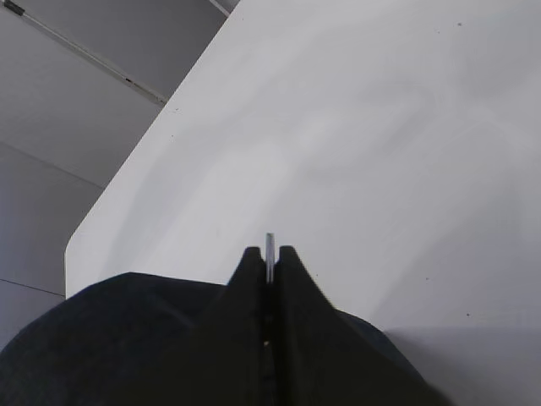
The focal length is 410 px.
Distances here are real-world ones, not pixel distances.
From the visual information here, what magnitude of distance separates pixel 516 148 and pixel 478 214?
47 millimetres

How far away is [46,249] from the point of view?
143.6 centimetres

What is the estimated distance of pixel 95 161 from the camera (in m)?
1.566

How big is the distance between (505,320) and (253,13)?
0.540 meters

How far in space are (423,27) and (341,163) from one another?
0.135 m

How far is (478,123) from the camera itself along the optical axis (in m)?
0.282

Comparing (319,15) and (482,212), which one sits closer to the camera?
(482,212)

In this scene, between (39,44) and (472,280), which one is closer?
(472,280)

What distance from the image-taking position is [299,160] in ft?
1.307

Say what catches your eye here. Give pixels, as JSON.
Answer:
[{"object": "ring", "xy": [269, 247]}]

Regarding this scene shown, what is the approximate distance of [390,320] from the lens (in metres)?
0.267

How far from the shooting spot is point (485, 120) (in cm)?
27.9

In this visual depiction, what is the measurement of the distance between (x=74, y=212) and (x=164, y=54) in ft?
2.233

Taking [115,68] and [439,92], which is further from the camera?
[115,68]

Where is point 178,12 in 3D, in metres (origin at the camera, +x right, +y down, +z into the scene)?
(-0.315, -0.589, 1.405)

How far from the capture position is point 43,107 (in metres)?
1.386

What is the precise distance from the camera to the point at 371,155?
33.6cm

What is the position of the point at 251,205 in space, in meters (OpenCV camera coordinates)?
(-0.021, 0.018, 0.422)
